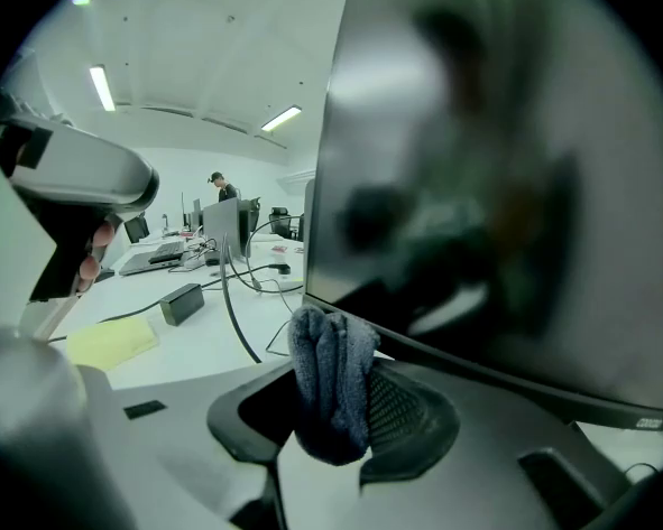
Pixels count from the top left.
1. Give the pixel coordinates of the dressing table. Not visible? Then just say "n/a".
n/a
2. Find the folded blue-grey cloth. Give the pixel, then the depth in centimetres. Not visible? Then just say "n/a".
(331, 382), 7.1 centimetres
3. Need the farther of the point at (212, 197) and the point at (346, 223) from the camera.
The point at (212, 197) is the farther one.
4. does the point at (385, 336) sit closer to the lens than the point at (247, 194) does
Yes
